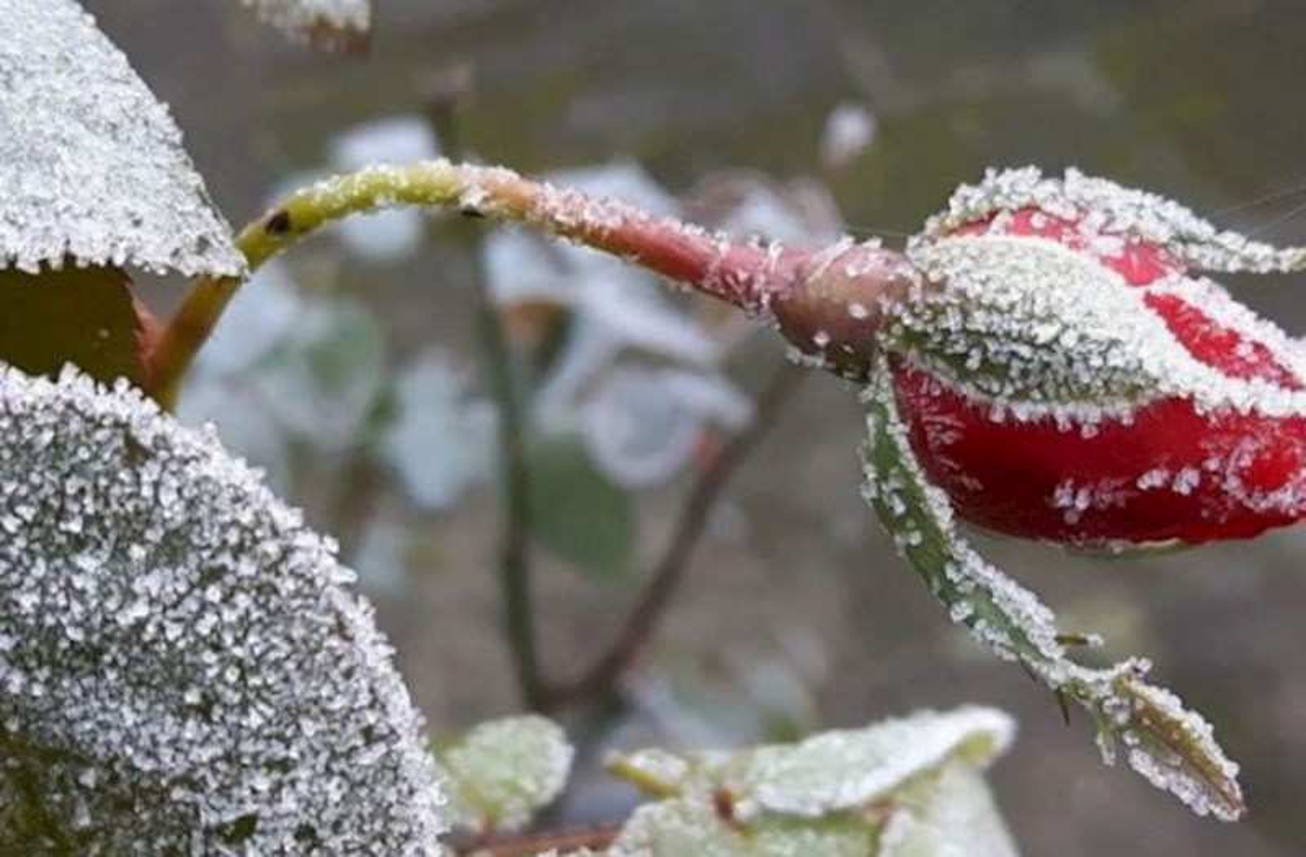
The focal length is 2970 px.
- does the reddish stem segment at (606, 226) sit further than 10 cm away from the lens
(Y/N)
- Y
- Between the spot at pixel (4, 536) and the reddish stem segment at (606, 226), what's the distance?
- 4.4 cm
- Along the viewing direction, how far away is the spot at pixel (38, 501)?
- 16.4 cm
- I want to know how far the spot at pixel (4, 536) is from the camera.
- 16.4 cm
